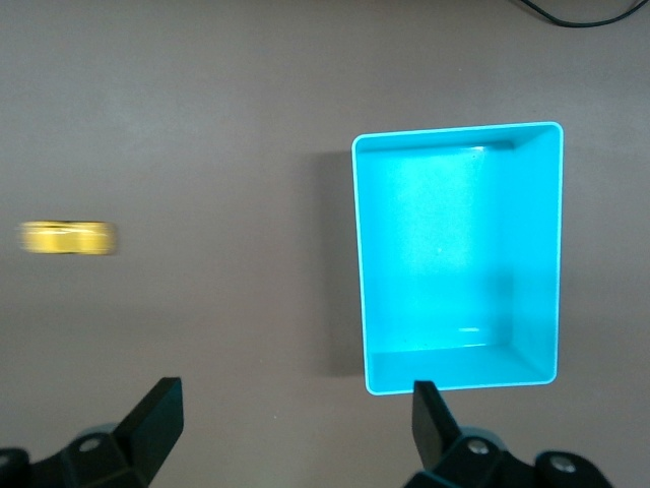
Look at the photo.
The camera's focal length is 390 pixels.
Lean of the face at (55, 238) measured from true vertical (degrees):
89 deg
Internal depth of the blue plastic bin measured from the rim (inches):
4 inches
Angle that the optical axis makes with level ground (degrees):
81 deg
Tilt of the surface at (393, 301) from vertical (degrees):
90 deg
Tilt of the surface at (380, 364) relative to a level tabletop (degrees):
87 deg
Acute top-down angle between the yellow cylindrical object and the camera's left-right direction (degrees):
2 deg
